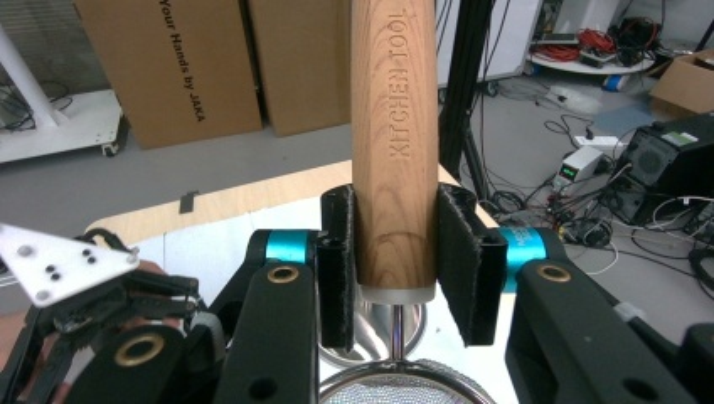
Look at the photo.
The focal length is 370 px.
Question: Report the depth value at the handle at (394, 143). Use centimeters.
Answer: The handle at (394, 143) sits about 10.1 centimeters away.

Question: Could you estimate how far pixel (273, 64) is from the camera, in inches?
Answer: Roughly 68.4 inches.

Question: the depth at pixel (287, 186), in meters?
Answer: 0.636 meters, roughly.

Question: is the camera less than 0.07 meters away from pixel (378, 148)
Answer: No

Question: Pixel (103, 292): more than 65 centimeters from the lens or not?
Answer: No

